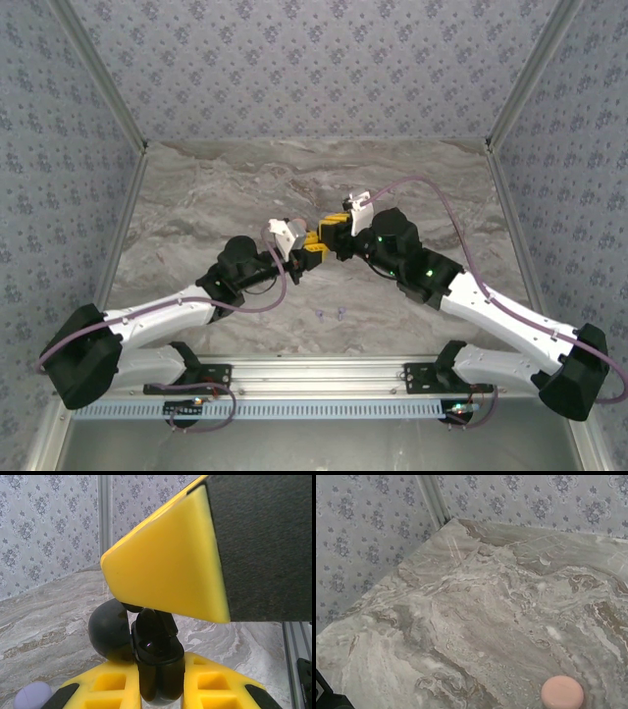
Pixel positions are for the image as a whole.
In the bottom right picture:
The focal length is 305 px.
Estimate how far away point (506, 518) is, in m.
0.74
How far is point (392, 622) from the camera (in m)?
0.60
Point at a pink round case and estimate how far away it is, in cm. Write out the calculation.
Location: (562, 694)
Opposite edges: (541, 695), (584, 695)
Apparent span = 584 - 541 = 43 px
Physical span ≈ 4.9 cm
Depth = focal length × physical span / apparent span = 305 × 4.9 / 43 = 34.8 cm
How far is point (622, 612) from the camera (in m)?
0.44
